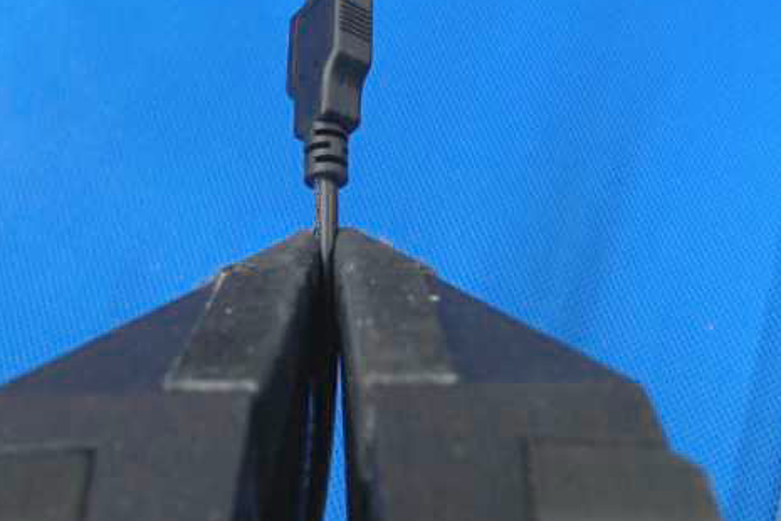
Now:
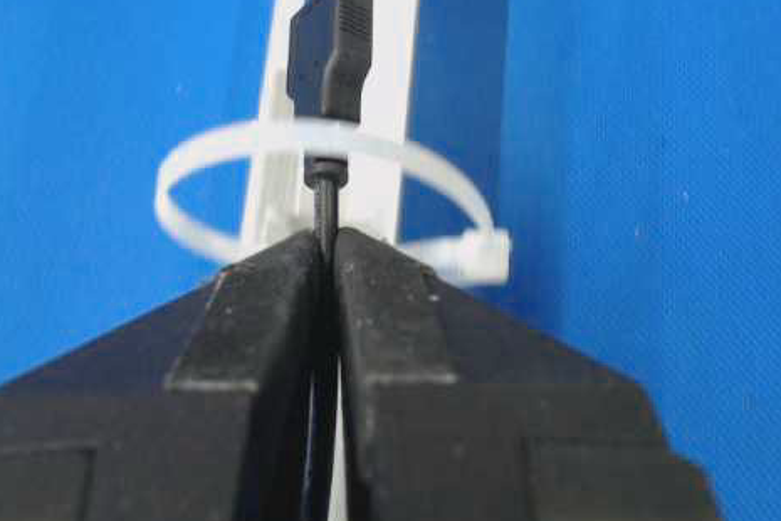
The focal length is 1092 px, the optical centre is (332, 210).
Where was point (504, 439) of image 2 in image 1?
on the gripper
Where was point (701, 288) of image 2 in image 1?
out of view
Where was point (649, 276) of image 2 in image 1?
out of view
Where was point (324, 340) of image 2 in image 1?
moved
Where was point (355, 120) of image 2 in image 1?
moved
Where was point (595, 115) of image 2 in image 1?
out of view
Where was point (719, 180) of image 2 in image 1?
out of view
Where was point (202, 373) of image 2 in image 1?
on the gripper
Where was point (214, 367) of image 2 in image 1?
on the gripper
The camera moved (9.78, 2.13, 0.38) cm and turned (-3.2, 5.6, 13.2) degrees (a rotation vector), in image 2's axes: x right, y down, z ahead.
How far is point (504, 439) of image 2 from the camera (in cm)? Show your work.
Match in image 1: it moves with the camera, so can't triangulate
Depth by eye ≈ 8.6 cm
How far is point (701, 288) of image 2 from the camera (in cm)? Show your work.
Match in image 1: out of view, so can't triangulate
Depth by eye ≈ 23.2 cm
